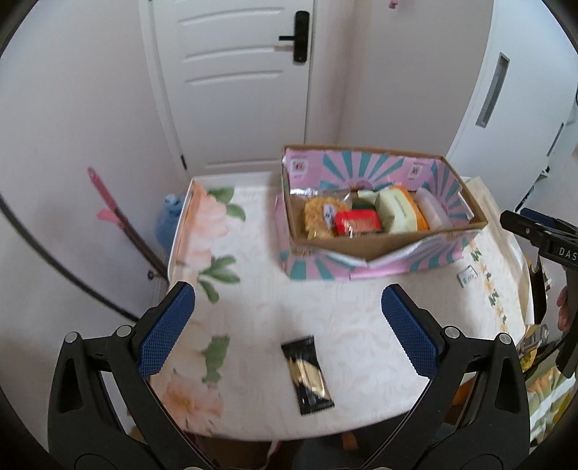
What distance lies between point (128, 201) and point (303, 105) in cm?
97.1

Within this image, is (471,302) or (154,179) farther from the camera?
(154,179)

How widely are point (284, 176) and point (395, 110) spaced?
0.56 metres

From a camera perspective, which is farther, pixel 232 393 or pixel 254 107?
pixel 254 107

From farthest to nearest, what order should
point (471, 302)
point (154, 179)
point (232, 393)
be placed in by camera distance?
point (154, 179)
point (471, 302)
point (232, 393)

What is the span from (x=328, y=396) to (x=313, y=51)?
3.893 feet

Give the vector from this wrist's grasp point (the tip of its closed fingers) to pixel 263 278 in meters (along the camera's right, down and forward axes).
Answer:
(-0.037, 0.046, 0.172)

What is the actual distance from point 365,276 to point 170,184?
4.113 ft

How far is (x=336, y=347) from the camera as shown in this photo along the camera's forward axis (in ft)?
0.80

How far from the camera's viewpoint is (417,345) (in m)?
0.07

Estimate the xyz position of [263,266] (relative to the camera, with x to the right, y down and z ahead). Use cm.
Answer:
(-3.8, 6.5, 31.5)

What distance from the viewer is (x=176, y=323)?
8.3cm

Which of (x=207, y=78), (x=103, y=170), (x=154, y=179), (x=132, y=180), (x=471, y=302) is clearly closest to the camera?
(x=471, y=302)

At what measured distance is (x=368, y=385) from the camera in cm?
20.8

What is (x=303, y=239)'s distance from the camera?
223 mm

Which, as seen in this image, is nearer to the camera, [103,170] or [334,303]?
[334,303]

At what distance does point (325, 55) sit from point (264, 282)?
41.42 inches

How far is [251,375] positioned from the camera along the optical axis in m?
0.22

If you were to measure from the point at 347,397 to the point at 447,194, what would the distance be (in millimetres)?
376

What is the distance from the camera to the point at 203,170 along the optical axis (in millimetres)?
1332

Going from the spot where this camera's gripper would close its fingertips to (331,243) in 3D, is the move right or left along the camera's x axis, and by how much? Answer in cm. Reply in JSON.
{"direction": "right", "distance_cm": 4.3}

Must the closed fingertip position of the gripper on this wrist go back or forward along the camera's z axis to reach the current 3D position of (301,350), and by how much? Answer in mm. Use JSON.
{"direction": "forward", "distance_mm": 104}

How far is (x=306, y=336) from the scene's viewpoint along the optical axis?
252 millimetres

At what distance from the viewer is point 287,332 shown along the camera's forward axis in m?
0.26

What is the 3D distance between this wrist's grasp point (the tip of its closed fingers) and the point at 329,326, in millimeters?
173

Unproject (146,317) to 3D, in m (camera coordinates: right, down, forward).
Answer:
(-0.058, 0.040, 0.070)

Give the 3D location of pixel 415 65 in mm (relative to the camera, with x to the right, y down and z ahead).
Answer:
(348, -429, 426)
